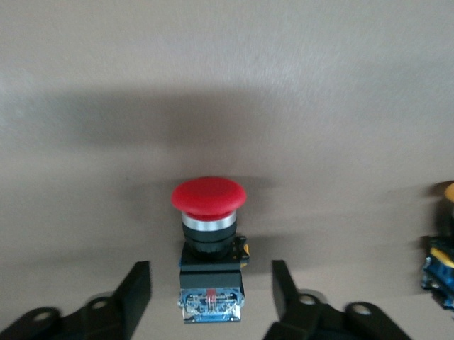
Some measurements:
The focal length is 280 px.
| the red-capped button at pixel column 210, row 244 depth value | 13.7 cm |
